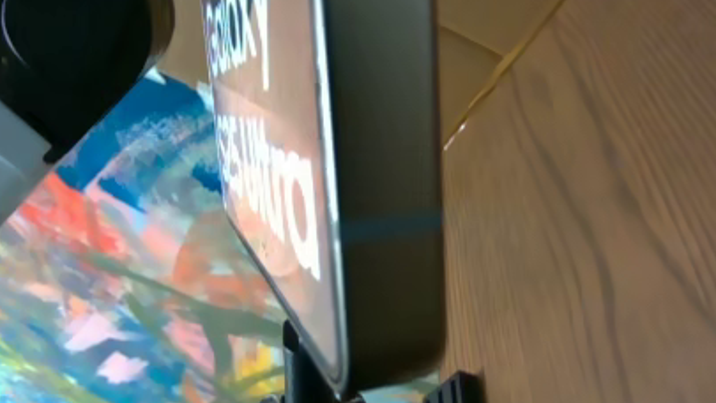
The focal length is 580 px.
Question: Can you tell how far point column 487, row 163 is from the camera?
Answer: 67.3 cm.

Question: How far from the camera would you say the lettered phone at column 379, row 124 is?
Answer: 3.9 cm.

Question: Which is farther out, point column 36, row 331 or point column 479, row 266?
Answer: Point column 36, row 331.

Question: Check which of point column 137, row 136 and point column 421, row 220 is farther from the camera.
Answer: Point column 137, row 136.

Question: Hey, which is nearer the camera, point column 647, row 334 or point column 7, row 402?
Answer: Point column 647, row 334.

